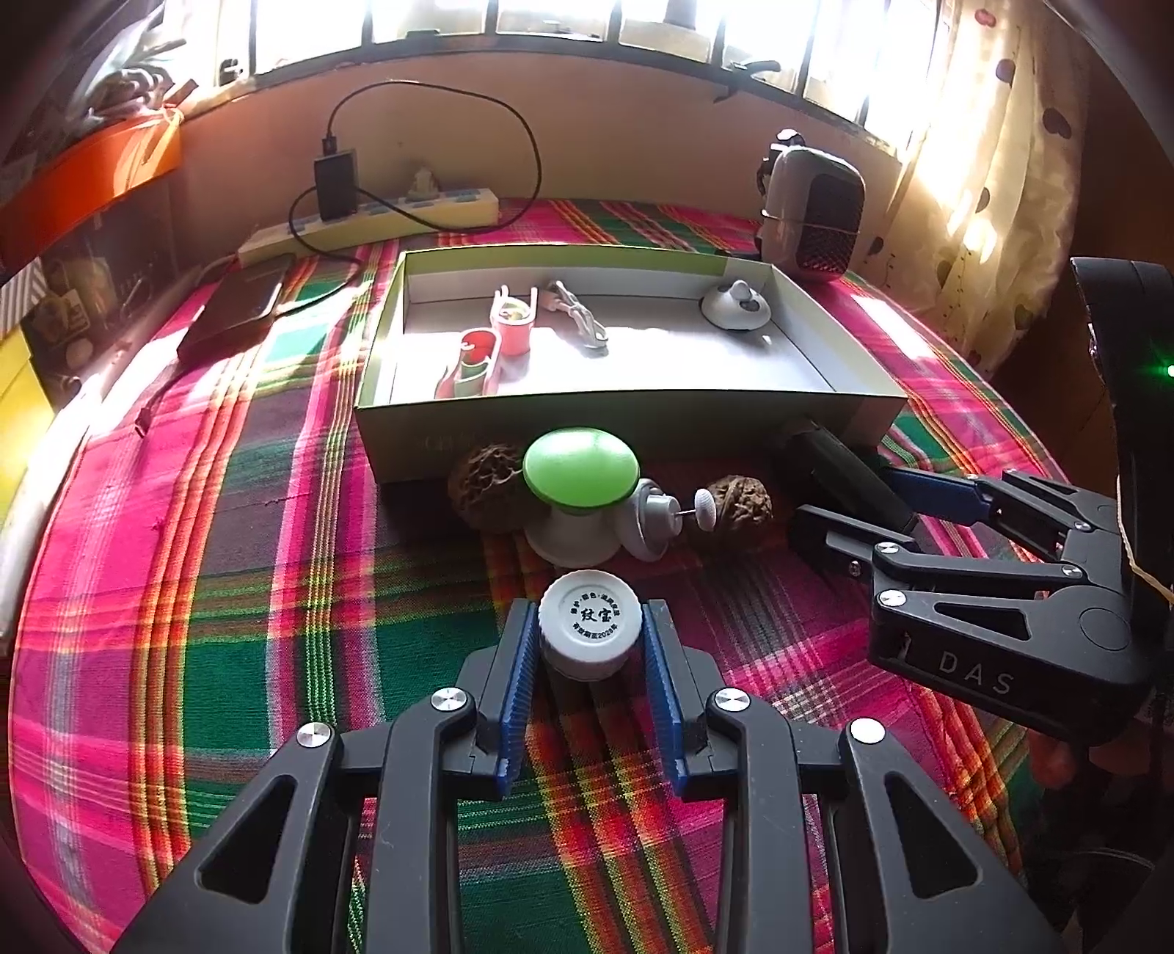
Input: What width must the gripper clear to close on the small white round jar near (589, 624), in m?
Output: 0.026 m.
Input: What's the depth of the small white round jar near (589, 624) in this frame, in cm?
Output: 11.1 cm.
